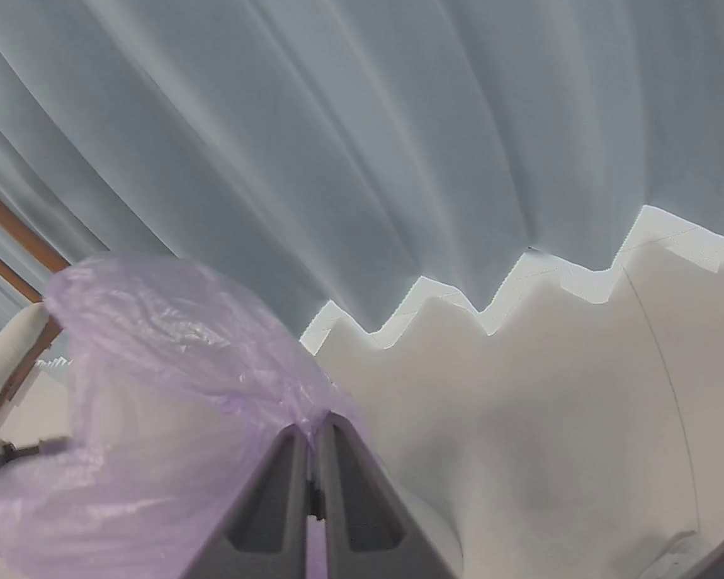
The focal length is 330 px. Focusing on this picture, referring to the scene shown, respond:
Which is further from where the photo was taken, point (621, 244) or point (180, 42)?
point (621, 244)

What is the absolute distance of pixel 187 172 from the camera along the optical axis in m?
0.429

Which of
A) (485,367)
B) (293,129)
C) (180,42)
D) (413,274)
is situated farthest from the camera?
(413,274)

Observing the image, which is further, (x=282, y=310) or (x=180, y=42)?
(x=282, y=310)

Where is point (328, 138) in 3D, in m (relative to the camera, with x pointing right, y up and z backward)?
(-0.040, 0.195, -0.392)

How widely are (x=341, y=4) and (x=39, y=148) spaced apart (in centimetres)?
57.1

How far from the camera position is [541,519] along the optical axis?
29.9cm

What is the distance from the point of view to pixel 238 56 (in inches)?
11.60

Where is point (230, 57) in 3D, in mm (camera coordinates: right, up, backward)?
(-143, 258, -290)

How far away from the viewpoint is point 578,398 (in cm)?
36.5

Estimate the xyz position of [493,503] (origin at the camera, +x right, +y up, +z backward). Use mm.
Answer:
(158, -249, -338)

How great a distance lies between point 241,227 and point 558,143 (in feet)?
1.541

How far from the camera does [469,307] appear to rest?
20.74 inches

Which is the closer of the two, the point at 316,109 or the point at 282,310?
the point at 316,109

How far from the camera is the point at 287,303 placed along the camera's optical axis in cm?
61.3

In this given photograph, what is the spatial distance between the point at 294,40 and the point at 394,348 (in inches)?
18.72

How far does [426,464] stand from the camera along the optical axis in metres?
0.408

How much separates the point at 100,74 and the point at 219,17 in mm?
214

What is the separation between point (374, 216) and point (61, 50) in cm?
52.8

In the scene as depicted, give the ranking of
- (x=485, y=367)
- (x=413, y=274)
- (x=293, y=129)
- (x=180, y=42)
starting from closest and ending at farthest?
(x=180, y=42) < (x=293, y=129) < (x=485, y=367) < (x=413, y=274)

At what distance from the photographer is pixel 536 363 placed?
0.425 m

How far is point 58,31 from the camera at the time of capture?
0.245 m

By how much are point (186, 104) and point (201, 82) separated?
3.6cm
